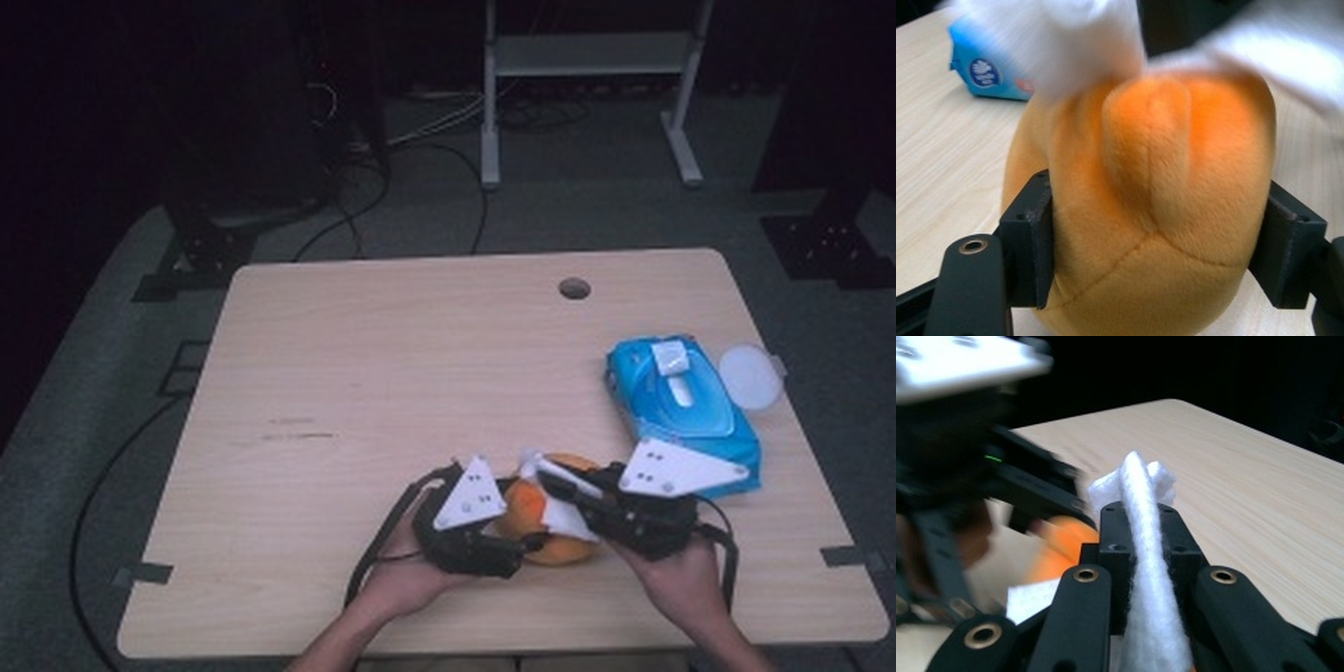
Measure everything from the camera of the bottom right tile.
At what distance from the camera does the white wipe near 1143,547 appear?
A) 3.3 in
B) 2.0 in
A

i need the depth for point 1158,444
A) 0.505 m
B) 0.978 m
A

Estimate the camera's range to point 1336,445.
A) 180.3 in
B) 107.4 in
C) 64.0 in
C

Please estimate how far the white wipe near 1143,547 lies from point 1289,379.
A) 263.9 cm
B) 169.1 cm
B

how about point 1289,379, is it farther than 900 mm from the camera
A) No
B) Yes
B

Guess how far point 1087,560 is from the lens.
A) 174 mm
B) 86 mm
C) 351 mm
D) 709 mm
B

